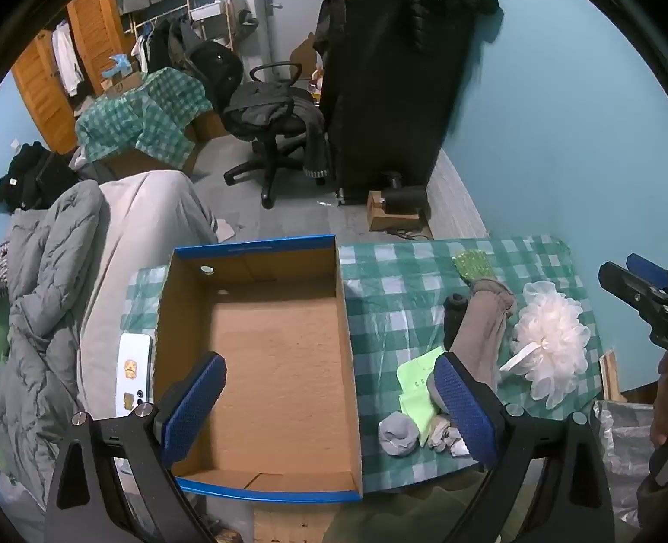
What is the depth value of point 125,231?
[1] 35.8 cm
[2] 77.7 cm
[3] 24.3 cm
[4] 52.8 cm
[2]
Which is further into the scene, point 256,351 or point 128,236?
[1] point 128,236
[2] point 256,351
[1]
Of the two, point 149,242 and point 315,355, which is closest to the camera?
[1] point 315,355
[2] point 149,242
[1]
depth check: point 234,87 beyond point 173,372?
[1] No
[2] Yes
[2]
